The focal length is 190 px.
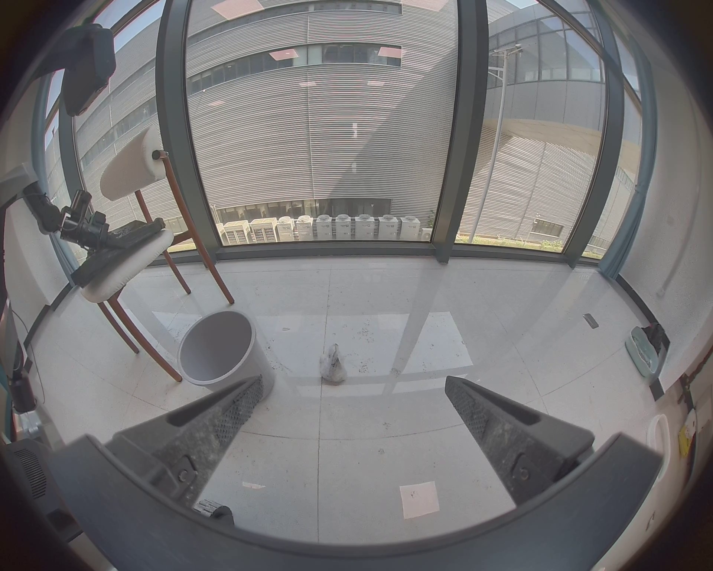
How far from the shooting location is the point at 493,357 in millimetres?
632

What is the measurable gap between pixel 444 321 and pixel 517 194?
3.527 ft

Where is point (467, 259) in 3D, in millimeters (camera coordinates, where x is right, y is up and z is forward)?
(748, 176, 1162)

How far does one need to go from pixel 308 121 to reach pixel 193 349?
1.066 metres

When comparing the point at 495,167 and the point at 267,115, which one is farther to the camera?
the point at 495,167

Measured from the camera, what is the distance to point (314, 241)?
46.26 inches

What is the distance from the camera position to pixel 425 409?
1.678ft

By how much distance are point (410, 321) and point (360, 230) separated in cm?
64.2

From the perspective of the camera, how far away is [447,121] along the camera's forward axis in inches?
29.70

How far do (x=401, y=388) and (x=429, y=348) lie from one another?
0.656 feet

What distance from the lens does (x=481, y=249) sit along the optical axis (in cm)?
118.1

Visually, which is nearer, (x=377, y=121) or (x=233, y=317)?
(x=233, y=317)

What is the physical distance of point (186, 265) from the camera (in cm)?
109.2

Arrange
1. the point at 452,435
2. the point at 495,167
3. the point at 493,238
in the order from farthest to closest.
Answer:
1. the point at 493,238
2. the point at 495,167
3. the point at 452,435

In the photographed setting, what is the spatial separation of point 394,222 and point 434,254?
0.330m

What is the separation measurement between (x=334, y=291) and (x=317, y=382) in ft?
1.446

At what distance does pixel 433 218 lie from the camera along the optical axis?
1114 millimetres

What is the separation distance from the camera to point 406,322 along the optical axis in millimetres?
781

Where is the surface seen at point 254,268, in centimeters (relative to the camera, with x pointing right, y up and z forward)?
(-59.0, 10.1, 105.2)

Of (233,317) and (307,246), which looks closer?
(233,317)

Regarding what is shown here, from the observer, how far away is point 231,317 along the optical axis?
0.495m

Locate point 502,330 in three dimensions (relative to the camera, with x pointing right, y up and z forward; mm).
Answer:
(671, -201, 729)

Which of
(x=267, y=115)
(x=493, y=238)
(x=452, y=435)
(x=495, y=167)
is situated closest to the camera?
(x=452, y=435)
